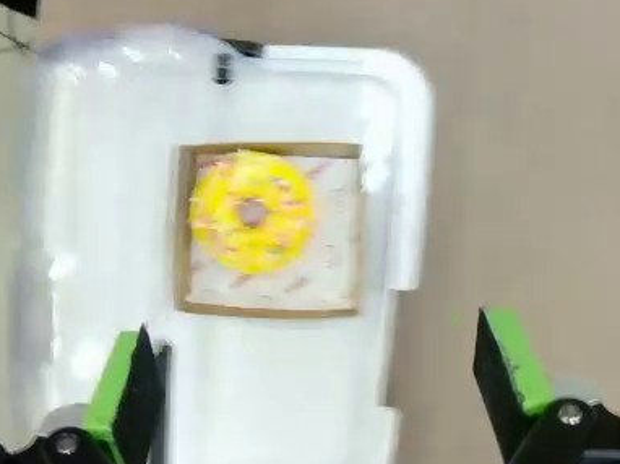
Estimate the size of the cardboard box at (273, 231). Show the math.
Actual span ≈ 14.3 cm
Endpoints: (176, 231), (362, 231)
Apparent span = 362 - 176 = 186 px
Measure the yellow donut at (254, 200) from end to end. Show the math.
Actual span ≈ 9.3 cm
Endpoints: (190, 213), (314, 213)
Apparent span = 314 - 190 = 124 px
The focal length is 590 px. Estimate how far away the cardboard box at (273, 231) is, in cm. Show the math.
Distance = focal length * actual span / apparent span = 590 * 14.3 / 186 = 45.4 cm
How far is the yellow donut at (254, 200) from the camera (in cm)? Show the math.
Distance = focal length * actual span / apparent span = 590 * 9.3 / 124 = 44.2 cm
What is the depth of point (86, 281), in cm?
47.4
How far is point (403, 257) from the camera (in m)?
0.43
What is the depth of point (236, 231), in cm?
43.3
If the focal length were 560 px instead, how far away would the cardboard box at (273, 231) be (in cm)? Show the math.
Distance = focal length * actual span / apparent span = 560 * 14.3 / 186 = 43.1 cm
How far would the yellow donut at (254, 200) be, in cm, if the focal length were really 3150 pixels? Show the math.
Distance = focal length * actual span / apparent span = 3150 * 9.3 / 124 = 236.3 cm
